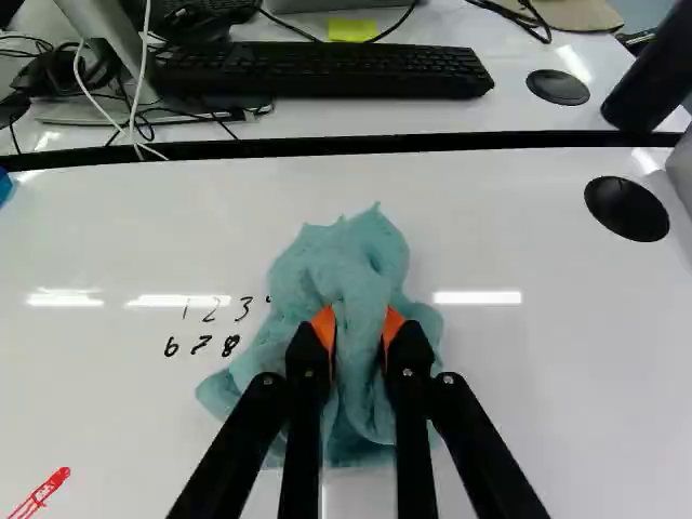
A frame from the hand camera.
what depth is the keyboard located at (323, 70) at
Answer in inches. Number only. 12.9
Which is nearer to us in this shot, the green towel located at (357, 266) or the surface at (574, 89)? green towel located at (357, 266)
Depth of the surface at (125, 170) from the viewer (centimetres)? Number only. 29.5
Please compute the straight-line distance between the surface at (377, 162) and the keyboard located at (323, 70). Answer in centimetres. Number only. 14.8
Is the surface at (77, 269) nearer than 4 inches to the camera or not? nope
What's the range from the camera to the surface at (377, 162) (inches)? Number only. 11.9
